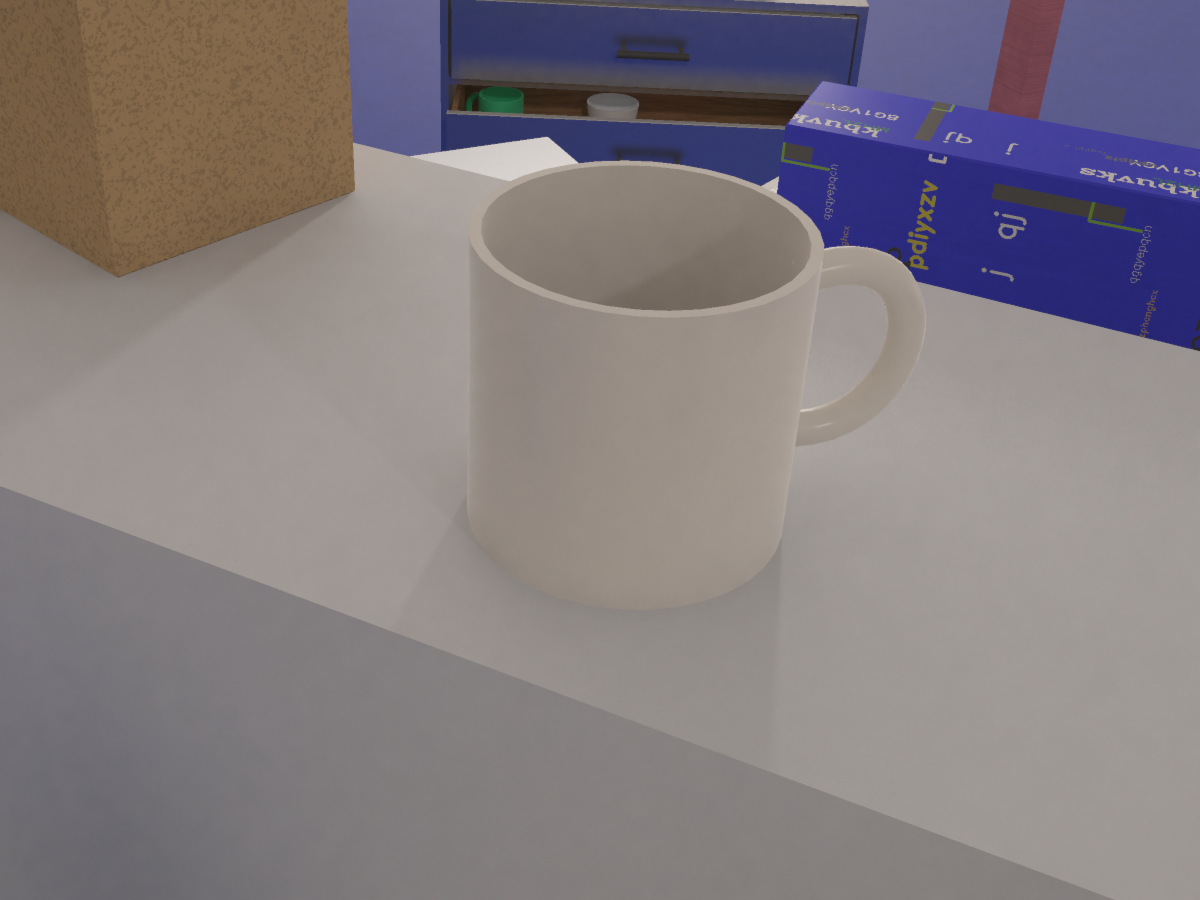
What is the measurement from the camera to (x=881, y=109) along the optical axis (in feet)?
1.931

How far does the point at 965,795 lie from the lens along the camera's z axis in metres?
0.314

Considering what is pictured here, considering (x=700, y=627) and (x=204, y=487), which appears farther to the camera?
(x=204, y=487)

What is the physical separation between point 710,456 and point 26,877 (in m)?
0.298

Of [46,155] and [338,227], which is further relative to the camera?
[338,227]

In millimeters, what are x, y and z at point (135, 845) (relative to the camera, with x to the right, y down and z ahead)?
(-141, 120, 448)

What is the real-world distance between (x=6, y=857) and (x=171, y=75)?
26.1 centimetres

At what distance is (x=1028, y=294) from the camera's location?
56.8cm

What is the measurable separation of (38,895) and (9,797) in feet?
0.149

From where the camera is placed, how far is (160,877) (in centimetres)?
45.1

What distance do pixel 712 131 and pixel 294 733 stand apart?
70.33 inches

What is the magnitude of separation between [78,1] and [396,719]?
0.767 feet

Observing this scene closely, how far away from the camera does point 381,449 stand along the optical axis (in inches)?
16.15

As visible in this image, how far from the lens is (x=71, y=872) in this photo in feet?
1.556

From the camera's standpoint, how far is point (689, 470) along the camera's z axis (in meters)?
0.338

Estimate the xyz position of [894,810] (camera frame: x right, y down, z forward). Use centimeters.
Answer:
(6.2, 7.5, 30.9)

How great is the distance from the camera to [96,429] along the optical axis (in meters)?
0.411

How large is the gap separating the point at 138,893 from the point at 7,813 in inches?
2.04

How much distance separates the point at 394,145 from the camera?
3.277m

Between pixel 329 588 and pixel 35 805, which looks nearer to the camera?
pixel 329 588

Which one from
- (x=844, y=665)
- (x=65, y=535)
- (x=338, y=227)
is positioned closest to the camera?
(x=844, y=665)

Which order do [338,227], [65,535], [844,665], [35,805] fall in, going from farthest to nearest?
[338,227] > [35,805] > [65,535] > [844,665]

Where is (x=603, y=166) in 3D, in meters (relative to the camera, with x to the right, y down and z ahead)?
(0.001, -0.073, 0.379)
